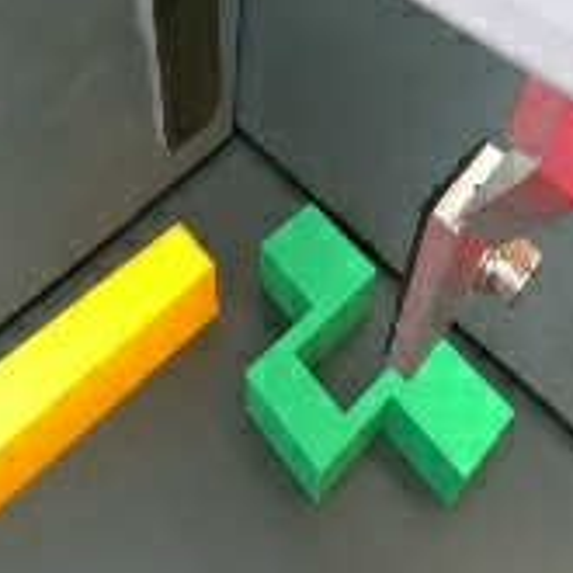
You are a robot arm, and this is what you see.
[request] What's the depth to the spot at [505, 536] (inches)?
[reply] 11.7in.
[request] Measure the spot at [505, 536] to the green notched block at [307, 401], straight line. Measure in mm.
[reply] 121mm.
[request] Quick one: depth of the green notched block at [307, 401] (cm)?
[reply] 29.8cm.
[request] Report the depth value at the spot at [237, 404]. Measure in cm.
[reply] 32.8cm.
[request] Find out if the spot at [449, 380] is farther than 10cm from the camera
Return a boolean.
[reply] True
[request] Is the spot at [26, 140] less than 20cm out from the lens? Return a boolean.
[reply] False
